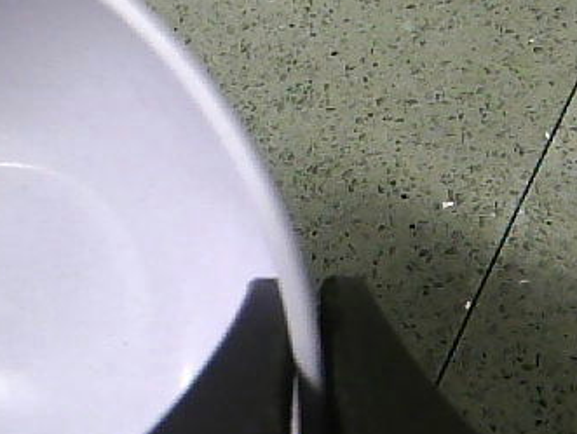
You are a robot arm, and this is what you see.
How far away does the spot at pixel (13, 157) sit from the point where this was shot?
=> That's 15.9 cm.
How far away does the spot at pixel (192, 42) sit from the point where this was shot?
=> That's 32.5 cm.
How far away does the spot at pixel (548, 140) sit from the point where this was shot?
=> That's 28.6 cm.
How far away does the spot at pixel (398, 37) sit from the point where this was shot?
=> That's 30.7 cm.
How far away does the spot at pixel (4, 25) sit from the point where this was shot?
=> That's 13.5 cm.
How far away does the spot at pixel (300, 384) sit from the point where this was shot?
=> That's 10.1 cm.
